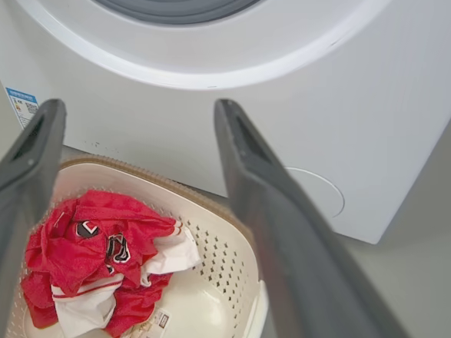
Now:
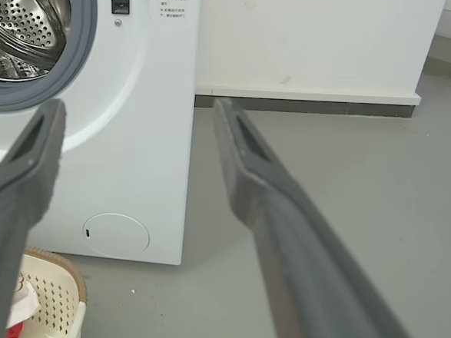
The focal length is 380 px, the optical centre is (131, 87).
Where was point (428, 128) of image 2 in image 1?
out of view
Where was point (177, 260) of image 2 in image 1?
[374, 238]
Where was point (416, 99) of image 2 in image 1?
out of view
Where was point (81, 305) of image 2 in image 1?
[265, 287]
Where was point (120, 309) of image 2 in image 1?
hidden
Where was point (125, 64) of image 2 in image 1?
out of view
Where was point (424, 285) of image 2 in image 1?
out of view
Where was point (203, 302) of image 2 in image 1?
[403, 296]
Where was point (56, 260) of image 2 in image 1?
[228, 218]
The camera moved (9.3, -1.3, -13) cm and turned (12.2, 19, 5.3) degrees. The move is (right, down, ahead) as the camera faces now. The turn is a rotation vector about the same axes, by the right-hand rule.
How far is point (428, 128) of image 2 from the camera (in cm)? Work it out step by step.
In image 1: out of view, so can't triangulate
Depth by eye ≈ 104.8 cm
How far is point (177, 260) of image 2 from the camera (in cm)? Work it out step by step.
In image 1: (374, 238)
Lens distortion: too large to triangulate
Depth by eye ≈ 65.7 cm
